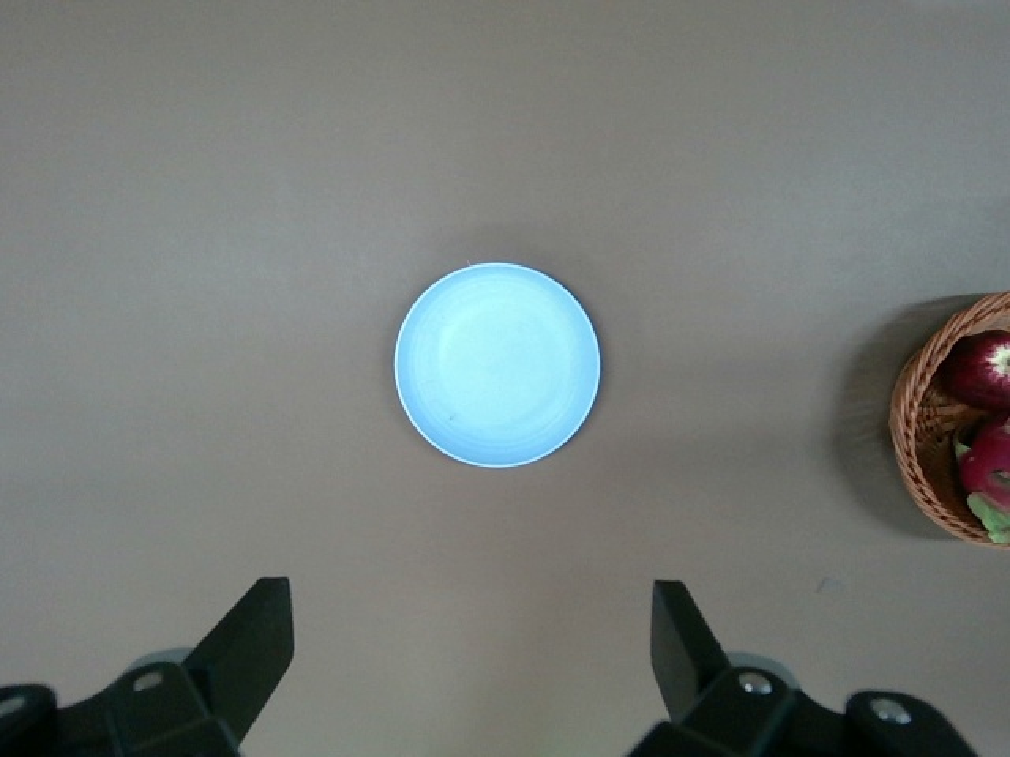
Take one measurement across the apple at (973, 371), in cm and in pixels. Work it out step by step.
Actual size ≈ 6.4 cm
Edge pixels: (973, 335), (973, 406)
Size in the image = 406 − 335 = 71 px
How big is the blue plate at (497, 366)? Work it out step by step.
Actual size ≈ 20.0 cm
Edge pixels: (393, 365), (600, 365)
Size in the image = 600 − 393 = 207 px
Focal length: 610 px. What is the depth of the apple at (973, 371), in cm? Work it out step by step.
Distance = focal length × actual size ÷ size in the image = 610 × 6.4 ÷ 71 = 55.0 cm
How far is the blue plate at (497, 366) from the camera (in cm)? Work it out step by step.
Distance = focal length × actual size ÷ size in the image = 610 × 20.0 ÷ 207 = 58.9 cm
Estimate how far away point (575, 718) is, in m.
0.658
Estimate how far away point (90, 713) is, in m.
0.103
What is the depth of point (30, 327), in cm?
61.7
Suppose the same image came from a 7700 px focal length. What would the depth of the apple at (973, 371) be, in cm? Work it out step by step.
Distance = focal length × actual size ÷ size in the image = 7700 × 6.4 ÷ 71 = 694.1 cm
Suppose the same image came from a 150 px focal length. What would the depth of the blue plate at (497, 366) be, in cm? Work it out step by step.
Distance = focal length × actual size ÷ size in the image = 150 × 20.0 ÷ 207 = 14.5 cm
